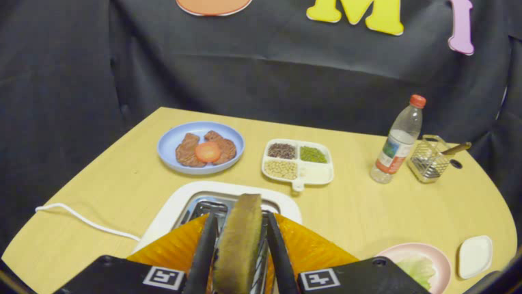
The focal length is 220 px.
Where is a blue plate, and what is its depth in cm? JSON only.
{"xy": [168, 142], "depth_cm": 48.9}
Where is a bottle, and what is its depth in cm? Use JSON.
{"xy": [405, 130], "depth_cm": 36.8}
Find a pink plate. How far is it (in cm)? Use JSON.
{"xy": [408, 249], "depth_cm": 22.0}
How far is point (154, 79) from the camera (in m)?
0.749
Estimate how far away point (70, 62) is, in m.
0.514
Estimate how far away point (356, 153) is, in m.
0.537
